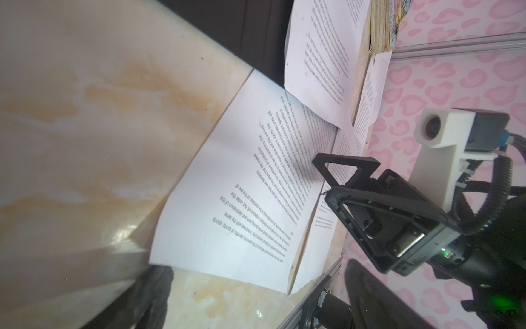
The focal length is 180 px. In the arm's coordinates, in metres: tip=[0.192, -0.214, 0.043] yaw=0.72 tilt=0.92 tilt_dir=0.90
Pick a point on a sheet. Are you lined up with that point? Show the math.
Sheet: pixel (236, 213)
Going straight down, the gripper lands at: (206, 239)
Gap right in the picture: about 0.027 m
Gap up in the picture: about 0.005 m
Picture right, in the arm's axes = (cos(yaw), sin(yaw)) = (cos(0.72), sin(0.72)) = (0.752, 0.659)
Picture up, in the arm's axes = (-sin(yaw), cos(yaw)) = (-0.659, 0.752)
Move = gap right * picture right + gap up * picture up = 0.027 * (0.752, 0.659) + 0.005 * (-0.659, 0.752) = (0.017, 0.022) m
Target = tip + move = (0.192, -0.214) + (0.017, 0.022) = (0.209, -0.192) m
Length of the move = sqrt(0.017^2 + 0.022^2) = 0.028 m
Lined up (within 0.02 m)? 0.028 >= 0.02, so no
